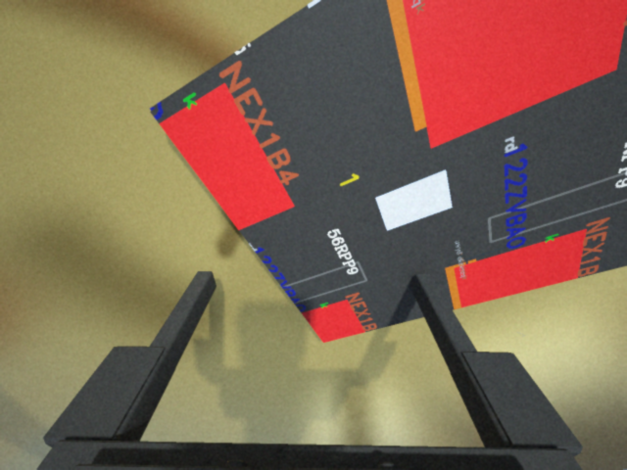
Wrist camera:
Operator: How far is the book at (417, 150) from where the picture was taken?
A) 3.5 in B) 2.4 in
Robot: A) 3.5 in
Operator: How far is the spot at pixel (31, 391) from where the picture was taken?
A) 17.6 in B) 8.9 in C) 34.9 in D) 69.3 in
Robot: B) 8.9 in
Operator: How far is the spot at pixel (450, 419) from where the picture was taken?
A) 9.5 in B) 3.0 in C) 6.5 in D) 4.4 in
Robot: A) 9.5 in
